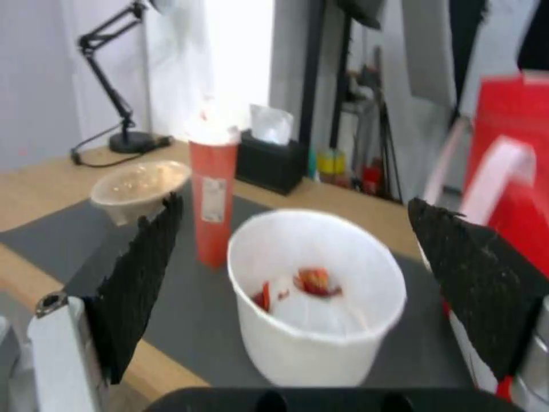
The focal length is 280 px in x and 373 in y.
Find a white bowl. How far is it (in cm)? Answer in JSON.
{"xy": [279, 242], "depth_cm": 46.9}
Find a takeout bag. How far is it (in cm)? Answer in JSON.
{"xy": [506, 199], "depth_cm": 23.8}
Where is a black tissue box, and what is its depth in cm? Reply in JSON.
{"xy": [275, 167], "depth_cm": 76.5}
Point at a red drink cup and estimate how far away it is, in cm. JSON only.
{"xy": [212, 161], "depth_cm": 43.2}
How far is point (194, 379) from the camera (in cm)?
33.6
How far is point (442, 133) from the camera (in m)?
2.533
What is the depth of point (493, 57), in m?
2.129
